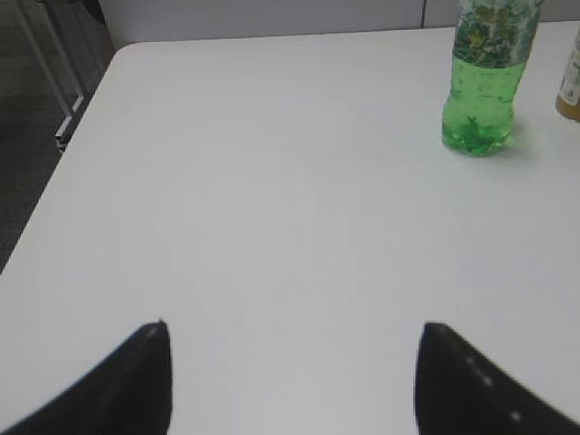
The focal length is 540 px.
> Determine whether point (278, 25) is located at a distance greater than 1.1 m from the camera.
nope
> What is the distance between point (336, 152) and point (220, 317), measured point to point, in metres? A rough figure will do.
0.19
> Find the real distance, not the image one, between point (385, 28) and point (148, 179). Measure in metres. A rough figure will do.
0.34
